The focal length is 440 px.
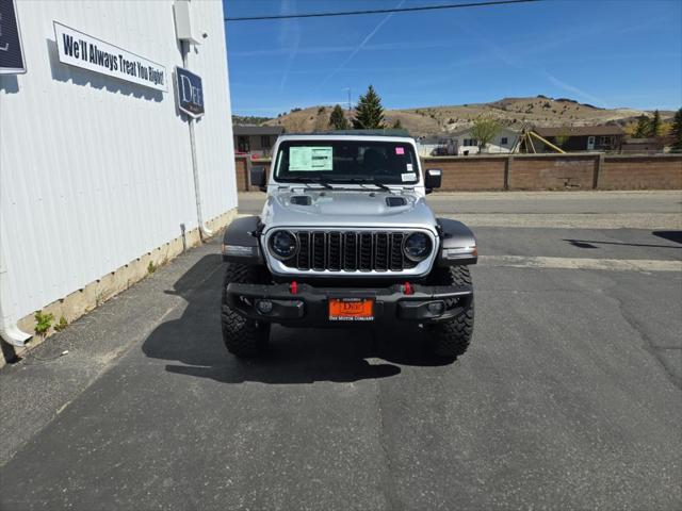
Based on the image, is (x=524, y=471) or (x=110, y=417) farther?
(x=110, y=417)

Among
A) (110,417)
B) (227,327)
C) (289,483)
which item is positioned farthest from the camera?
(227,327)

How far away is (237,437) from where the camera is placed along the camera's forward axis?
283 cm

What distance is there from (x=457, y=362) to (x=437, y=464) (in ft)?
4.54

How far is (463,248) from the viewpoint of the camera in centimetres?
334

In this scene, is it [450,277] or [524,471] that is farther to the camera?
[450,277]

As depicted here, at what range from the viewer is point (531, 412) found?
3.10 m

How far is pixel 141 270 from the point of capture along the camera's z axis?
6133 mm

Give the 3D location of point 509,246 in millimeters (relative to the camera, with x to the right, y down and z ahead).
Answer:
(3424, -184, 9016)

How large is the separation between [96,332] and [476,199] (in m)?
17.5

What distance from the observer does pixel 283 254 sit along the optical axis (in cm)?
330

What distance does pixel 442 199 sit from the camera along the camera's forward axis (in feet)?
64.8

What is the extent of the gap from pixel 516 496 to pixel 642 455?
94 centimetres

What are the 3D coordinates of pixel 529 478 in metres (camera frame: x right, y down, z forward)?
(1.04, 1.24, 2.47)

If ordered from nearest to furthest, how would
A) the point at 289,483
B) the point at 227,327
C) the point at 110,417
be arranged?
the point at 289,483 → the point at 110,417 → the point at 227,327

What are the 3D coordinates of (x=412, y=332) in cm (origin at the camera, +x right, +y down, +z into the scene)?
(73, 78, 449)

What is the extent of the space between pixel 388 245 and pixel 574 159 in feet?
75.7

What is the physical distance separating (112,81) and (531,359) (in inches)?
224

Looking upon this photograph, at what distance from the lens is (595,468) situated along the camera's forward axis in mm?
2535

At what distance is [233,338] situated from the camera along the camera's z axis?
3607 mm

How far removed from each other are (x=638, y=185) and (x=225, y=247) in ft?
83.4

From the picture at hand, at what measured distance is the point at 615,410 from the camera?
10.3ft

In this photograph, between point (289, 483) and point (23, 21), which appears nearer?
point (289, 483)
